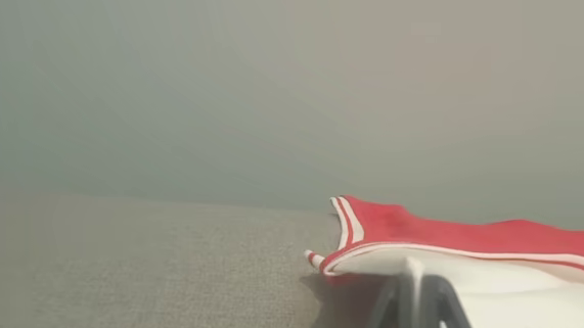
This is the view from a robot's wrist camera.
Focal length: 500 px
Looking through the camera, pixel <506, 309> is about 144 mm away.
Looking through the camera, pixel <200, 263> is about 284 mm away.
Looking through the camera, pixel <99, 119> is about 650 mm away.
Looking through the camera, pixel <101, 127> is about 654 mm away.
